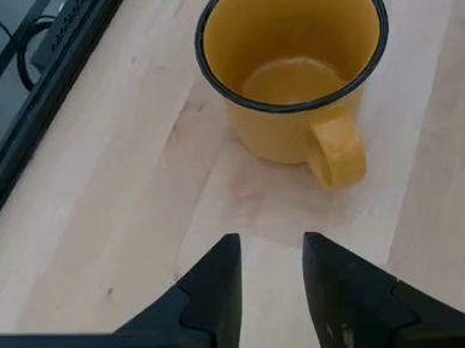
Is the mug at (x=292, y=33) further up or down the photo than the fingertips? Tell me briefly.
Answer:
The mug at (x=292, y=33) is further up in the photo.
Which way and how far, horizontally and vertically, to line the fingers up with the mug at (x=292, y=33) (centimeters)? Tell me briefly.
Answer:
About 3.5 cm right and 5.7 cm up.
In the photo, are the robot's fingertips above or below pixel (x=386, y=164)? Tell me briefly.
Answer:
In the photo, the robot's fingertips are below pixel (x=386, y=164).
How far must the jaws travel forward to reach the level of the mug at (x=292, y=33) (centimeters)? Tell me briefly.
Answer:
21.8 cm along the approach axis.
